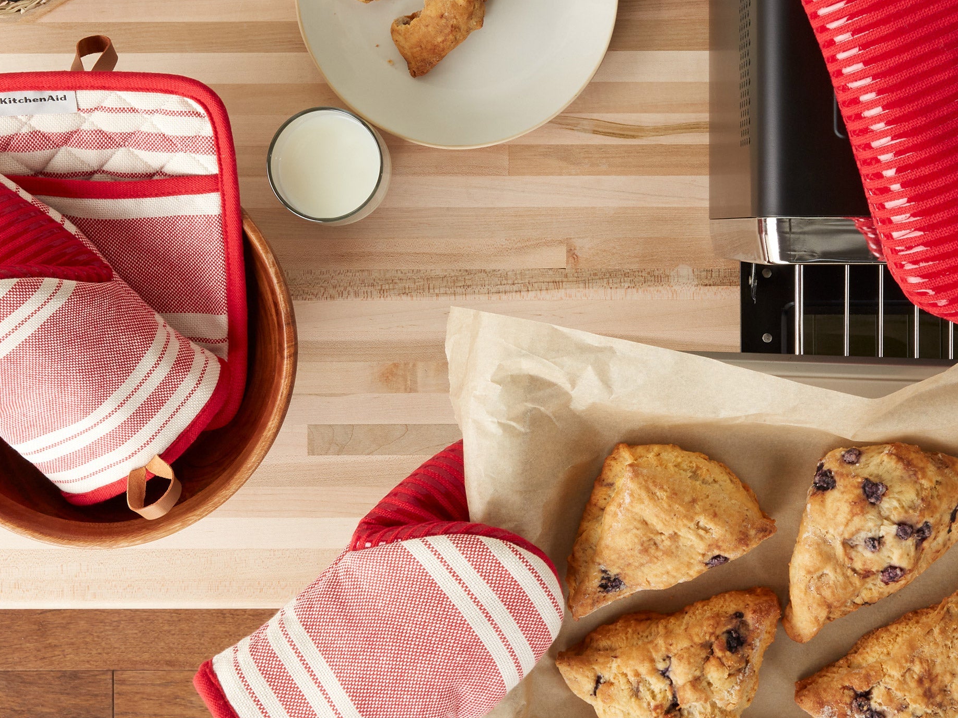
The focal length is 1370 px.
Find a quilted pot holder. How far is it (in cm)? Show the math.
Location: (127, 182)
Endpoints: (18, 73), (247, 348)
Apparent size = sqrt((247 - 18)**2 + (348 - 73)**2) = 358 px
Physical size ~ 21.1 cm
Distance = focal length * physical size / apparent size = 1370 * 21.1 / 358 = 80.7 cm
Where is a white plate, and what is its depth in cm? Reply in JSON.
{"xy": [517, 13], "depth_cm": 90.0}
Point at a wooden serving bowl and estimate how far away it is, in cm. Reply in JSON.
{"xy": [109, 518], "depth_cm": 81.9}
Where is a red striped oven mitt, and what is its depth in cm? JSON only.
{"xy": [384, 661], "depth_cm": 80.8}
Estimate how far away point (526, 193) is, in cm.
92.2
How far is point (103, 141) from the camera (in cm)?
80.8
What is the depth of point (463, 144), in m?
0.892
